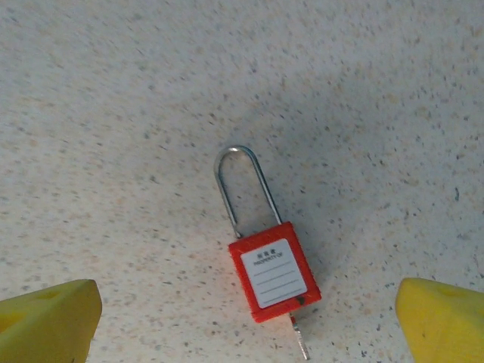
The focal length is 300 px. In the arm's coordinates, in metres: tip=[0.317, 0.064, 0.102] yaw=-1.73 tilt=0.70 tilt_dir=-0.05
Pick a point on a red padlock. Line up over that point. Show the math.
Red padlock: pixel (272, 276)
Where the gripper would land: (259, 277)
Offset right in the picture ≈ 0.007 m
Offset up in the picture ≈ 0.001 m
Picture right, in the arm's axes = (cos(yaw), sin(yaw)) = (cos(-1.73), sin(-1.73)) = (-0.159, -0.987)
Picture up, in the arm's axes = (-sin(yaw), cos(yaw)) = (0.987, -0.159)
Move = offset right × picture right + offset up × picture up = 0.007 × (-0.159, -0.987) + 0.001 × (0.987, -0.159) = (0.000, -0.007) m
Goal = tip + move = (0.317, 0.064) + (0.000, -0.007) = (0.317, 0.057) m
Length of the move = √(0.000² + (-0.007)²) = 0.007 m
Lined up to begin with (within 0.02 m)? 0.007 < 0.02, so yes
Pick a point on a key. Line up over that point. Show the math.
Key: pixel (299, 342)
Where the gripper would land: (259, 277)
Offset right in the picture ≈ 0.021 m
Offset up in the picture ≈ -0.037 m
Picture right, in the arm's axes = (cos(yaw), sin(yaw)) = (cos(-1.73), sin(-1.73)) = (-0.159, -0.987)
Picture up, in the arm's axes = (-sin(yaw), cos(yaw)) = (0.987, -0.159)
Move = offset right × picture right + offset up × picture up = 0.021 × (-0.159, -0.987) + (-0.037) × (0.987, -0.159) = (-0.040, -0.015) m
Goal = tip + move = (0.317, 0.064) + (-0.040, -0.015) = (0.277, 0.049) m
Length of the move = √((-0.040)² + (-0.015)²) = 0.043 m
Lined up to begin with (within 0.02 m)? 0.043 ≥ 0.02, so no
